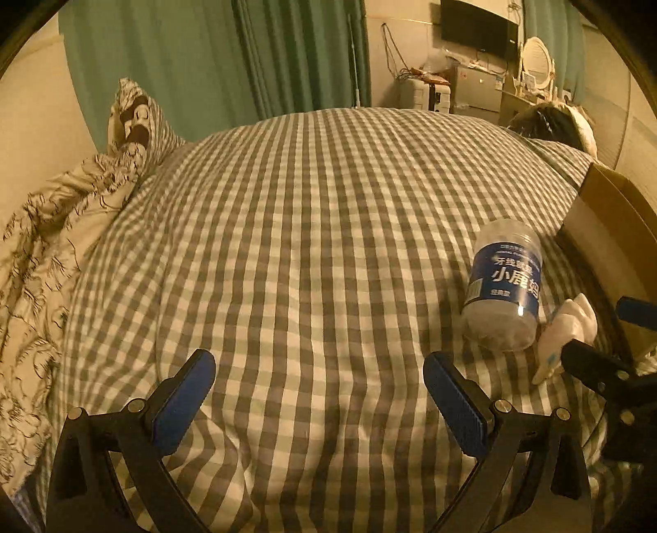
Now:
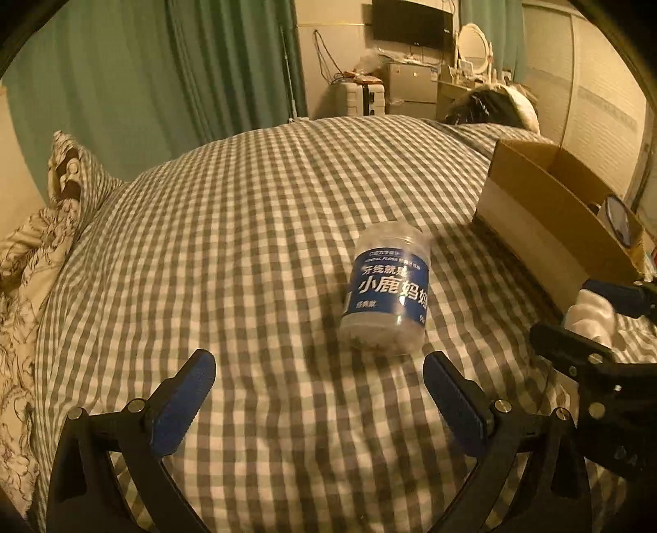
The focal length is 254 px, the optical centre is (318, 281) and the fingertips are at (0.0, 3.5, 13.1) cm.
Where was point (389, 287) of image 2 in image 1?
[520, 281]
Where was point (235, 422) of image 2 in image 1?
[339, 407]
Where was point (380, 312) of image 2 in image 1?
[512, 303]
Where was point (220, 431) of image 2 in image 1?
[321, 417]
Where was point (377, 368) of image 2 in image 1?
[484, 360]
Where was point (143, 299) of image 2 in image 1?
[227, 256]
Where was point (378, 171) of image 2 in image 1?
[475, 169]
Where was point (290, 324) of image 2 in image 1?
[408, 305]
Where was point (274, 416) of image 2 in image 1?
[385, 402]
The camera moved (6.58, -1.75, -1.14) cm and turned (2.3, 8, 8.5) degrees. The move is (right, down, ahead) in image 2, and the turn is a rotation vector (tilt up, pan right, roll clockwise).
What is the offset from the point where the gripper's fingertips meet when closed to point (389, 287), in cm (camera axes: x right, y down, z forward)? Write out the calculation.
Same point in image 1: (520, 281)
Lens distortion: too large to triangulate
Depth by eye ≈ 15.6 cm
Right of the camera = (x − centre x) × depth / focal length = (389 − 318) × 15.6 / 254 = 4.4 cm
Down from the camera = (y − centre y) × depth / focal length = (287 − 281) × 15.6 / 254 = 0.4 cm
From the fingertips = (right, down, depth) − fingertips = (4.4, 0.4, 15.6) − (0.0, 3.5, 13.1) = (4.4, -3.1, 2.5) cm
Would closing now pinch that exact spot? no
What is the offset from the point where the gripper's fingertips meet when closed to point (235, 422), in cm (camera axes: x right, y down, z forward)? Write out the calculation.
Same point in image 1: (339, 407)
Lens distortion: too large to triangulate
Depth by eye ≈ 15.7 cm
Right of the camera ≈ -6.1 cm
Down from the camera ≈ 10.3 cm
From the fingertips = (right, down, depth) − fingertips = (-6.1, 10.3, 15.7) − (0.0, 3.5, 13.1) = (-6.1, 6.8, 2.6) cm
Would closing now pinch that exact spot? no
